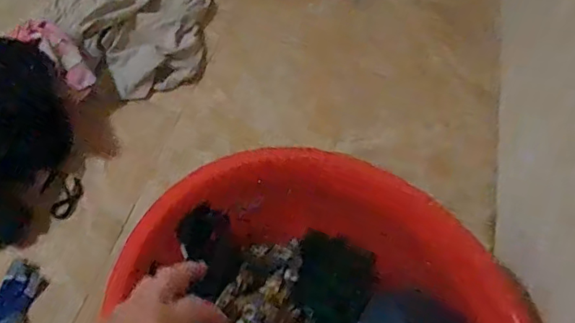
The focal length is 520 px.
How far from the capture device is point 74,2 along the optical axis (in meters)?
0.970

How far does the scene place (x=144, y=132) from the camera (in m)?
0.942

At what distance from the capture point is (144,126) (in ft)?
3.101

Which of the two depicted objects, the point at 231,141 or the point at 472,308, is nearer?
the point at 472,308

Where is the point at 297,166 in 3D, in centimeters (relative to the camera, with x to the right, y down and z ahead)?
(1.0, 0.7, 82.2)

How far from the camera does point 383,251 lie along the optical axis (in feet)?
2.600

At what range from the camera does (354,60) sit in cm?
119.8

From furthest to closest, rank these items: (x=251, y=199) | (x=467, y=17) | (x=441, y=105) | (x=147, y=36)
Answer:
1. (x=467, y=17)
2. (x=441, y=105)
3. (x=147, y=36)
4. (x=251, y=199)

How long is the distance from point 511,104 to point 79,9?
0.879 metres

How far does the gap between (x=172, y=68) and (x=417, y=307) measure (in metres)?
0.598

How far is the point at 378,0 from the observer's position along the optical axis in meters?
1.283

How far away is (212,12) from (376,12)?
396mm

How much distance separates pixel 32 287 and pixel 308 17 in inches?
33.20

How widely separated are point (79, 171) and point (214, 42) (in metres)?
0.420

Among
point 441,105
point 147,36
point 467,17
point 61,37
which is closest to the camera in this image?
point 61,37

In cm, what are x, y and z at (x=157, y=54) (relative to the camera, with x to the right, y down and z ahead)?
(-26.2, -21.5, 99.9)

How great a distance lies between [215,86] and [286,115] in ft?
0.507

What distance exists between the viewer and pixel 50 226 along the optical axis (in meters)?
0.801

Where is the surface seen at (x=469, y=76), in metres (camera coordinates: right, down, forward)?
(0.375, -0.187, 1.203)

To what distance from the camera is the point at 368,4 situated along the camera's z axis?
50.35 inches

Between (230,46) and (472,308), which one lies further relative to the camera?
(230,46)

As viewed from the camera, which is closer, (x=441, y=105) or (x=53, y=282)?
(x=53, y=282)

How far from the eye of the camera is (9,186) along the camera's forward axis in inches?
30.98
